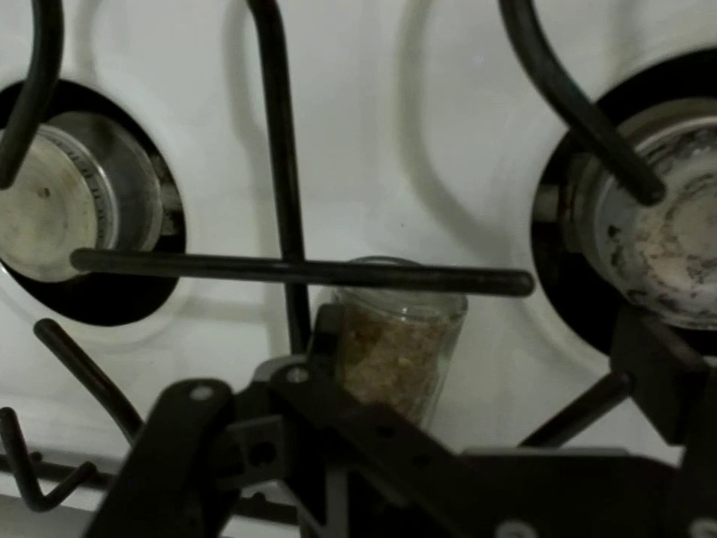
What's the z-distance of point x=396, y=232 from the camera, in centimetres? 19.0 centimetres
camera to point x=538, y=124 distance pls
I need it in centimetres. 16.6 centimetres
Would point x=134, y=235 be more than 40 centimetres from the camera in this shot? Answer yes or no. No
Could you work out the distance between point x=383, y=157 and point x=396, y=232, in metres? 0.026 metres
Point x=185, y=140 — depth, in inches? 7.9 inches
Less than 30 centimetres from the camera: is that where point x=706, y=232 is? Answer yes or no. Yes
